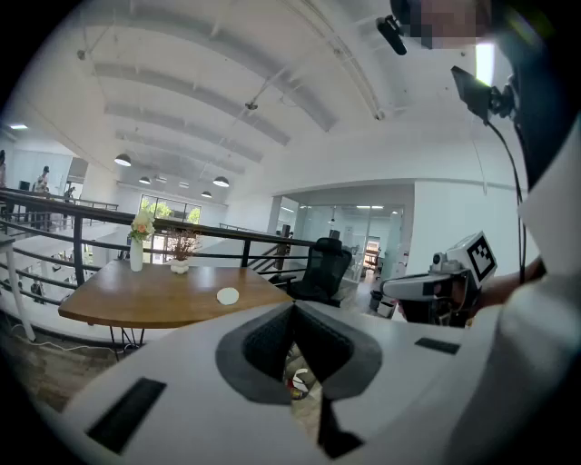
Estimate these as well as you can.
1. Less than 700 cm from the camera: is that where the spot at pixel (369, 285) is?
yep
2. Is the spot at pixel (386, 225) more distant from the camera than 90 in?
yep
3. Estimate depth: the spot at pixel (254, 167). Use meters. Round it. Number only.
5.19
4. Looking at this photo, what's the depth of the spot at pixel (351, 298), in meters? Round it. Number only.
2.54
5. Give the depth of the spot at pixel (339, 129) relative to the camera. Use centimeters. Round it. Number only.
255
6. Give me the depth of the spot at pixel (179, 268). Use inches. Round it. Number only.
26
